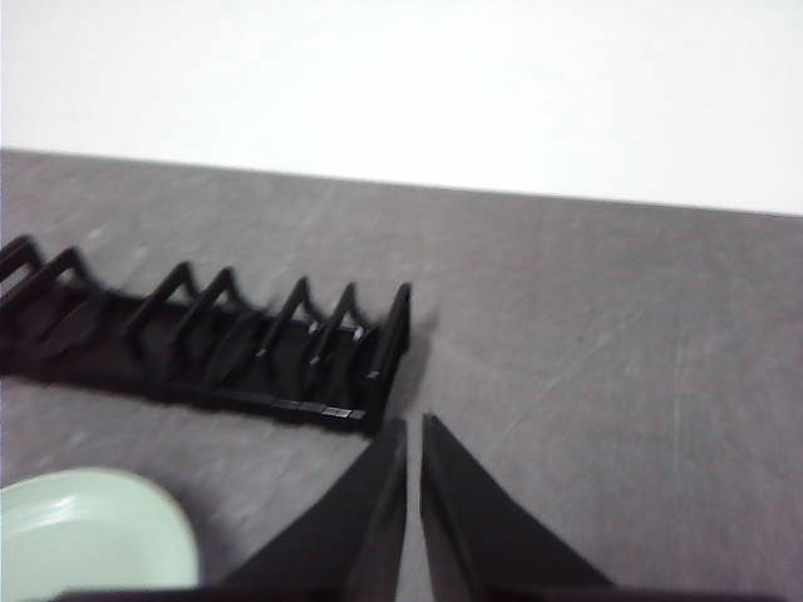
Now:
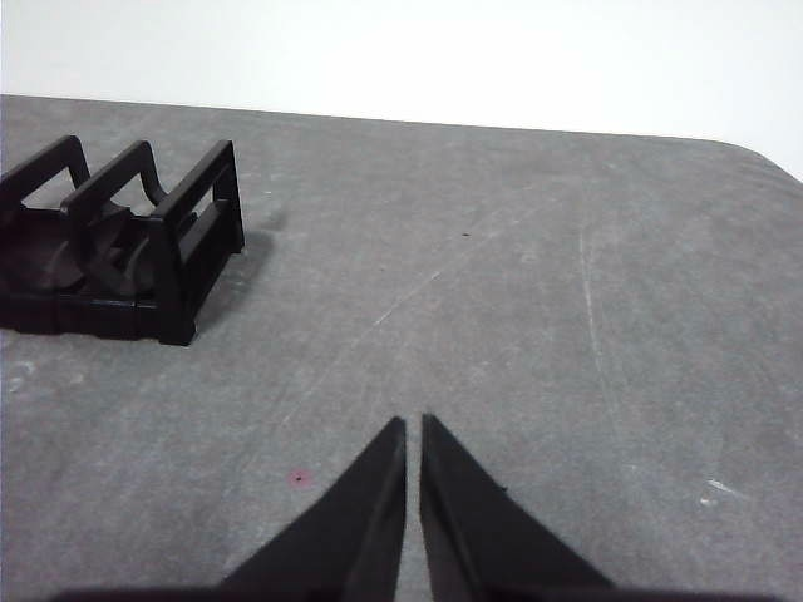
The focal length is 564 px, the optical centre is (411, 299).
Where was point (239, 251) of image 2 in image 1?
[407, 351]
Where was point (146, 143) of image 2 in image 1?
[352, 284]
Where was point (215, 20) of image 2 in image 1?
[381, 116]
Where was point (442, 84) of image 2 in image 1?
[569, 166]
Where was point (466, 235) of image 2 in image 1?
[580, 339]
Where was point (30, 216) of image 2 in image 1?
[269, 320]
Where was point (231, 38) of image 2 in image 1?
[393, 129]
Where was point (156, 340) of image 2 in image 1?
[361, 434]
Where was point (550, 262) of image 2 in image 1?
[648, 375]
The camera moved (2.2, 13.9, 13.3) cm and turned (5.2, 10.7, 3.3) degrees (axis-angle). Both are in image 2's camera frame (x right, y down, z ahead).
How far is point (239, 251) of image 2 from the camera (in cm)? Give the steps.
Match in image 1: (407, 351)
Lens distortion: small
Without the rotation = (407, 351) rotated by (-5.2, -10.7, -3.3) degrees = (304, 408)
Shift in y = 408 − 251 = 157 px
Pixels from centre = 408 − 299 = 109 px
Depth = (focal length × move down − pixels from centre × move ahead) / shift = (564 × 13.9 − 109 × 13.3) / 157 = (7839.6 − 1449.7) / 157 = 6389.9 / 157 = 40.7 cm
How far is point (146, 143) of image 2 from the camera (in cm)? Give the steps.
Match in image 1: (352, 284)
Lens distortion: small
Without the rotation = (352, 284) rotated by (-5.2, -10.7, -3.3) degrees = (243, 342)
Shift in y = 342 − 143 = 199 px
Pixels from centre = 342 − 299 = 43 px
Depth = (focal length × move down − pixels from centre × move ahead) / shift = (564 × 13.9 − 43 × 13.3) / 199 = (7839.6 − 571.9) / 199 = 7267.7 / 199 = 36.5 cm
